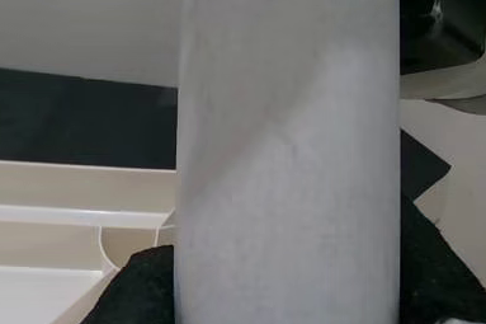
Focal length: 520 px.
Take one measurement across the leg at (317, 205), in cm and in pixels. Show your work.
Physical span ≈ 3.2 cm
Endpoints: (177, 205), (399, 205)
Apparent span = 399 - 177 = 222 px
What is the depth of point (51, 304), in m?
0.265
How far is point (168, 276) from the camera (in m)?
0.078
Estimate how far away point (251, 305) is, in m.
0.065
